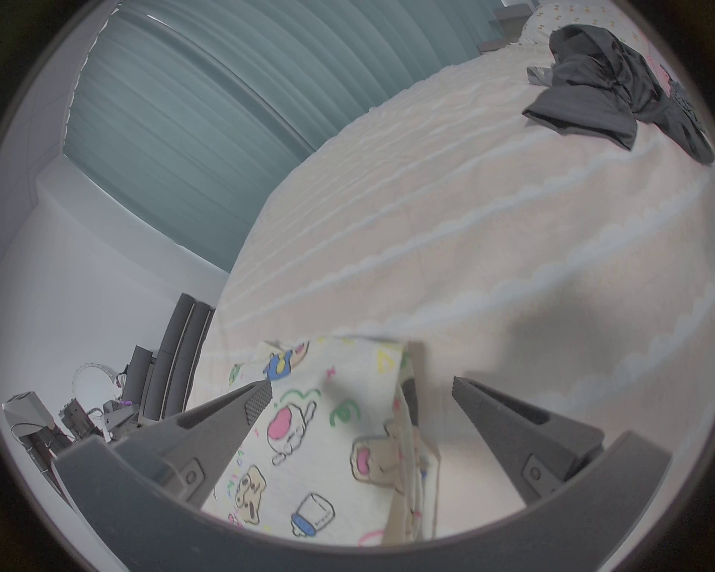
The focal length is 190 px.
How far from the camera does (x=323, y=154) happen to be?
2.313 feet

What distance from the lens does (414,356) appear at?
128 millimetres

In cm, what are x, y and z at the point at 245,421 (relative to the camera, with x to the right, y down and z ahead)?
(-4.7, 5.7, 6.4)

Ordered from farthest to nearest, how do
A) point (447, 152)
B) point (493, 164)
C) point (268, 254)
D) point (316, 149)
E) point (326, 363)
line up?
point (316, 149), point (268, 254), point (447, 152), point (493, 164), point (326, 363)

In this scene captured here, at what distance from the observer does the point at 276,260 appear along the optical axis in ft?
1.282

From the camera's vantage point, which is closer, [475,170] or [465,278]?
[465,278]

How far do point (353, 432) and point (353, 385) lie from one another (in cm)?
2.6

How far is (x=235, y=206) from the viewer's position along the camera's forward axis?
4.558 feet

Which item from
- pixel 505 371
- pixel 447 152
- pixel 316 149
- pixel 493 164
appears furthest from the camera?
pixel 316 149

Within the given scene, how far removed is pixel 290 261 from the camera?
1.104ft

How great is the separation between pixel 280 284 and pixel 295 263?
0.145ft

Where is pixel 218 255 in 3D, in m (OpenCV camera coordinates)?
(-1.499, -0.335, 1.785)

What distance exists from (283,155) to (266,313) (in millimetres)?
1287

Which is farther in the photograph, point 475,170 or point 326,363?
point 475,170

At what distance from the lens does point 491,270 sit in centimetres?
12.0

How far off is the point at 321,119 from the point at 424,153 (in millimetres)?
1126

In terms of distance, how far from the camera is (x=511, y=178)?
136 millimetres

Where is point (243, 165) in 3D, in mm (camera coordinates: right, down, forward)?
(-819, -873, 1125)

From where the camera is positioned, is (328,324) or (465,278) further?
(328,324)

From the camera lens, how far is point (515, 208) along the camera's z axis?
0.406ft

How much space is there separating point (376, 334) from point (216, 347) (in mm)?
458

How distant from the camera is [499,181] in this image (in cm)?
14.3

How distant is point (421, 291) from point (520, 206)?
11.2 centimetres
